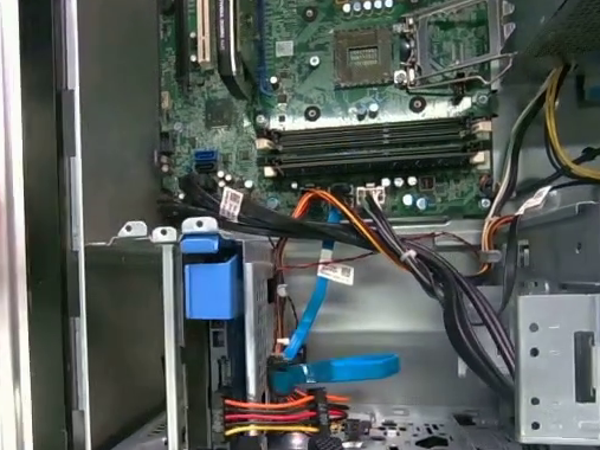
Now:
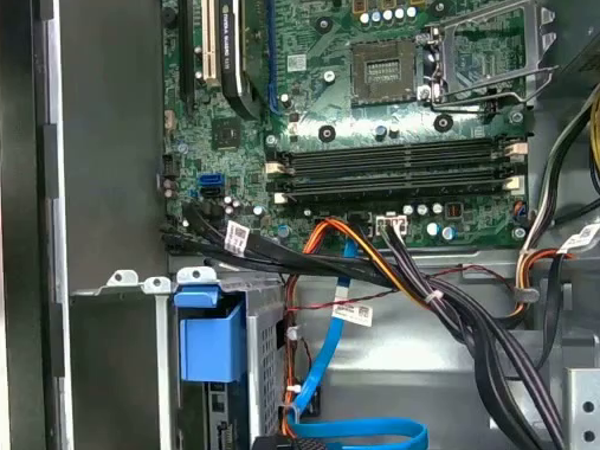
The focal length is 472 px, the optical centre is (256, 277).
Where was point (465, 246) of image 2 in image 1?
[437, 216]
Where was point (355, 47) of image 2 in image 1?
[338, 35]
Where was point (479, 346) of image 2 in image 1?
[448, 296]
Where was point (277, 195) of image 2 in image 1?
[267, 169]
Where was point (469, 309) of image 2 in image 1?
[439, 266]
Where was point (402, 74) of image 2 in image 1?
[381, 59]
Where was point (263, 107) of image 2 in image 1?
[254, 88]
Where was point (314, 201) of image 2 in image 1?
[300, 175]
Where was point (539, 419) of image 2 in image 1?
[499, 357]
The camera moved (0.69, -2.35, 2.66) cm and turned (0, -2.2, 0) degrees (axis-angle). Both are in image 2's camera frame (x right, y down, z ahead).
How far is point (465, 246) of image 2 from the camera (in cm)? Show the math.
In image 1: (437, 216)
Lens distortion: small
With the camera's turn undone = (437, 216) rotated by (0, 2.2, 0) degrees = (458, 215)
Parallax in y = 215 - 246 = -31 px
Pixels from centre = 215 - 277 = -62 px
Depth = (focal length * move down - pixels from centre * move ahead) / parallax = (472 * (-2.35) - (-62) * 2.66) / (-31) = (-1109.2 - (-164.92)) / (-31) = -944.28 / (-31) = 30.5 cm
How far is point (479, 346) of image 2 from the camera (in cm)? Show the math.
In image 1: (448, 296)
Lens distortion: small
With the camera's turn undone = (448, 296) rotated by (0, 2.2, 0) degrees = (469, 296)
Parallax in y = 296 - 346 = -50 px
Pixels from centre = 296 - 277 = 19 px
Depth = (focal length * move down - pixels from centre * move ahead) / parallax = (472 * (-2.35) - 19 * 2.66) / (-50) = (-1109.2 - 50.54) / (-50) = -1159.74 / (-50) = 23.2 cm
